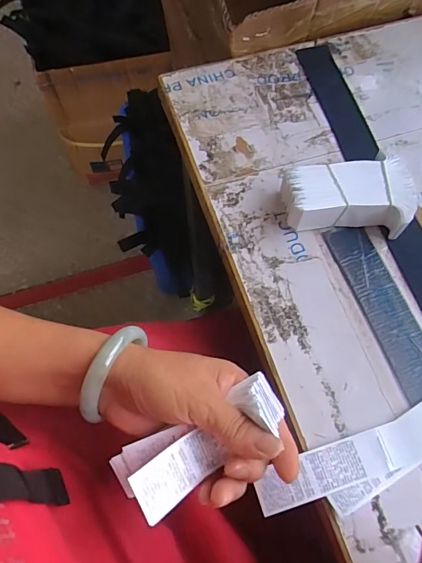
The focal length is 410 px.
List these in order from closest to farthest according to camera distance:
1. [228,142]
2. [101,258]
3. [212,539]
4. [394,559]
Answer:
1. [394,559]
2. [212,539]
3. [228,142]
4. [101,258]

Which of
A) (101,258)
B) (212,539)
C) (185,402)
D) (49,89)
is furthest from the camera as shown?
(101,258)

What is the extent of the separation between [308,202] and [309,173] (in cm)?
3.3

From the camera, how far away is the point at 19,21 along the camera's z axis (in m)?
0.967

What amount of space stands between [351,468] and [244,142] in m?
0.309

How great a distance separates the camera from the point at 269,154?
41.1 centimetres

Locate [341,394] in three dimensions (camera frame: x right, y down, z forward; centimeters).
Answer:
(10.3, 8.9, 32.0)

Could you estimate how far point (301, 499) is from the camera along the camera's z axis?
286mm

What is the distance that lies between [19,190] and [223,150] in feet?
3.571

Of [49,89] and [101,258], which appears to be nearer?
[49,89]

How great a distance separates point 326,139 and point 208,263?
0.368 meters

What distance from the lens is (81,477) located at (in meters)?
0.293

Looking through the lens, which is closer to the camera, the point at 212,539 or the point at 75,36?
the point at 212,539

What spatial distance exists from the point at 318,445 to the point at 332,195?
0.203 m

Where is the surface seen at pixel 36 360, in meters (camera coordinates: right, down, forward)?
(-0.115, 0.052, 0.274)

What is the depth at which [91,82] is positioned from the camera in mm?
966

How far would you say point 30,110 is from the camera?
142.2 centimetres

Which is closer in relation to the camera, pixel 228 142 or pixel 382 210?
pixel 382 210

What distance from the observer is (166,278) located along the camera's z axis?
0.913m

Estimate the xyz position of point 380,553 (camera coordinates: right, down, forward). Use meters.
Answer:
(0.115, 0.186, 0.278)

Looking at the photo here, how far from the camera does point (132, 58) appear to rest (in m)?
0.935

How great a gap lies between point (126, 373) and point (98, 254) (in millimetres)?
959

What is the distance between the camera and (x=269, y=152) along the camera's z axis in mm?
412
